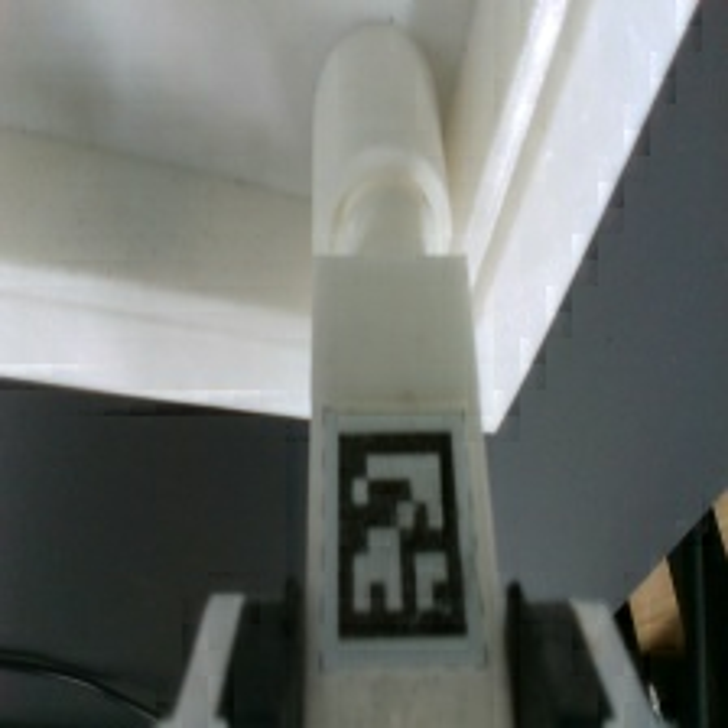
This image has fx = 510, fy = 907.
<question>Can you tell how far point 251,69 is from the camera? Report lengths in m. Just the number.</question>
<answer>0.129</answer>
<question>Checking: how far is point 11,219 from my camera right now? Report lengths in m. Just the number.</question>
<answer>0.126</answer>
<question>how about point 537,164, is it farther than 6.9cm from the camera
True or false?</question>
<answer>True</answer>
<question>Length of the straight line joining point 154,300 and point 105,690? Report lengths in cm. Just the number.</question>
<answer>27.7</answer>
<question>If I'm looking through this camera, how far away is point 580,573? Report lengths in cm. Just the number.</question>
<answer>29.2</answer>
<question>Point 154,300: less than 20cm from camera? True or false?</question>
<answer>True</answer>
